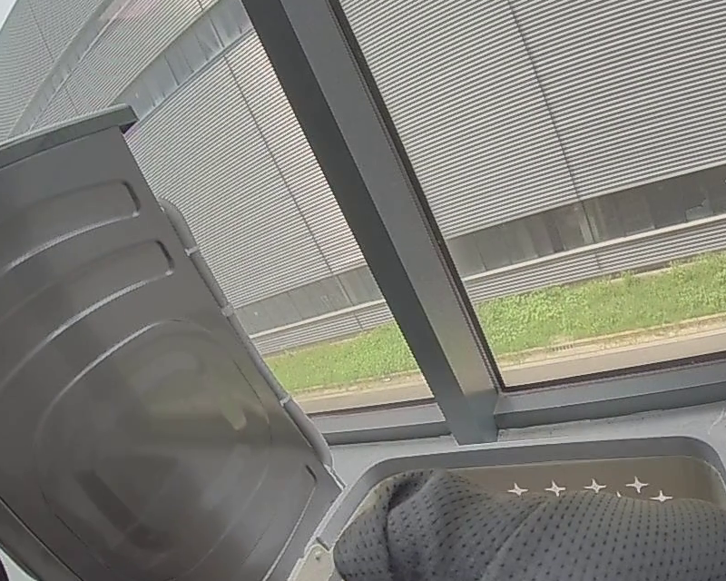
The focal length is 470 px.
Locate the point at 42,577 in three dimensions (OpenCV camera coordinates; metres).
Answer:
(-0.327, 0.268, 0.375)

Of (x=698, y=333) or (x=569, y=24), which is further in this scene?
(x=698, y=333)

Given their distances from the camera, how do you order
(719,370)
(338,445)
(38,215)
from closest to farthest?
(38,215), (719,370), (338,445)

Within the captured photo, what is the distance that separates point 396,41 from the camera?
754 mm

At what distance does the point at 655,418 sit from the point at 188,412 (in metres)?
0.798

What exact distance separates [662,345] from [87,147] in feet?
3.229

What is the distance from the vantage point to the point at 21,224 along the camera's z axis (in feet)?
1.482

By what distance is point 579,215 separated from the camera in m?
0.766

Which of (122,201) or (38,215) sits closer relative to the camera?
(38,215)

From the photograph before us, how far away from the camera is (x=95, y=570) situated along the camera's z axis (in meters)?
0.416

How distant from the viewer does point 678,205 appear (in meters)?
0.677

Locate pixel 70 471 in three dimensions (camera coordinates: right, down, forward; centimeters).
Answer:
(-30.5, 17.6, 43.2)

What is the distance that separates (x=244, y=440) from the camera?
0.613 meters

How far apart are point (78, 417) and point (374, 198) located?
0.519 meters

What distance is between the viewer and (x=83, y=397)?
1.526 feet

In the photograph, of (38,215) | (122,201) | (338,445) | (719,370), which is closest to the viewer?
(38,215)

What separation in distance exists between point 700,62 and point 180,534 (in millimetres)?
951

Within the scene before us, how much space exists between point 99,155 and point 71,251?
125mm

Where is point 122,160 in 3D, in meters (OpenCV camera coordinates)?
(-0.302, -0.163, 0.564)

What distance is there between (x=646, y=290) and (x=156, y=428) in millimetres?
816

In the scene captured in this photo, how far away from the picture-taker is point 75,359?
0.469m

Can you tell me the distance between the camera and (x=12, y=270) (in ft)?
1.430
